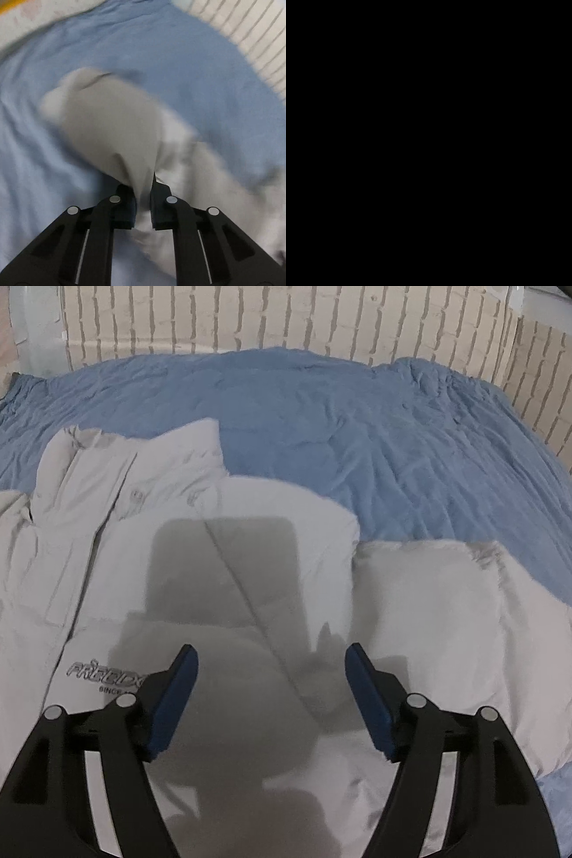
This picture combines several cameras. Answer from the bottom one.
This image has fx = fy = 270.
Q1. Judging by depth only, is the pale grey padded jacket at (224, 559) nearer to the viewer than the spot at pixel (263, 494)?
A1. yes

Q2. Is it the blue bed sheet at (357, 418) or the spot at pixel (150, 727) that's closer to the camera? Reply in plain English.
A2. Between the blue bed sheet at (357, 418) and the spot at pixel (150, 727), the lens is nearest to the spot at pixel (150, 727).

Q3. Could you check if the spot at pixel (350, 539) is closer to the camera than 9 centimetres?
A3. no

